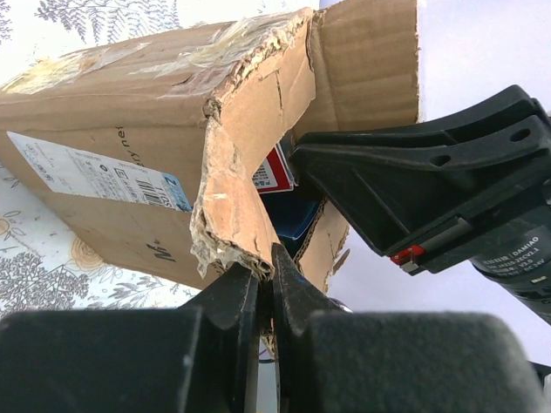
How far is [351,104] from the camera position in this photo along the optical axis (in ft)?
0.70

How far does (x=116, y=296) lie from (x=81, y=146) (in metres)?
0.22

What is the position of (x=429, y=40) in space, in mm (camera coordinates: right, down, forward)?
(283, -305, 631)

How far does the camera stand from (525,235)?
0.567 ft

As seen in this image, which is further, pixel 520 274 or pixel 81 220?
pixel 81 220

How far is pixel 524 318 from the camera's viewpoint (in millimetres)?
618

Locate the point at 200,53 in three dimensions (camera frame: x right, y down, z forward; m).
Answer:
(-0.034, -0.069, 0.155)

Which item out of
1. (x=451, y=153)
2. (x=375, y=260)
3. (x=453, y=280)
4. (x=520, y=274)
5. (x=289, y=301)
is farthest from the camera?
(x=375, y=260)

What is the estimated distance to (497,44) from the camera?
0.58 m

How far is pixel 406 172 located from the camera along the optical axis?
176 mm

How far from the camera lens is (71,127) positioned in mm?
159

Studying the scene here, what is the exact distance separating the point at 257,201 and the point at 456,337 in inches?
3.92

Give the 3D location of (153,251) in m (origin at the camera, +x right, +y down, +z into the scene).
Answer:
(-0.083, 0.031, 0.231)

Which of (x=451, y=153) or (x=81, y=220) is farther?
(x=81, y=220)

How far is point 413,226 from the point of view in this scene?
0.613 feet

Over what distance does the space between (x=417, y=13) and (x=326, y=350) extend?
0.19 m

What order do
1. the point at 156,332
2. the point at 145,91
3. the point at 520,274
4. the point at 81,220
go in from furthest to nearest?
the point at 81,220
the point at 520,274
the point at 145,91
the point at 156,332

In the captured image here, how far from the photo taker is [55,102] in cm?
16.4

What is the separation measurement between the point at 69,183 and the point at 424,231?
20.9 cm

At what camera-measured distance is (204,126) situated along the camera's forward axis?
12.0 cm

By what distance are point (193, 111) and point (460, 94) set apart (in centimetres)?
64.0

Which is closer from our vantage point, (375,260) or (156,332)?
(156,332)

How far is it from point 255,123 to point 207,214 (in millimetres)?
60
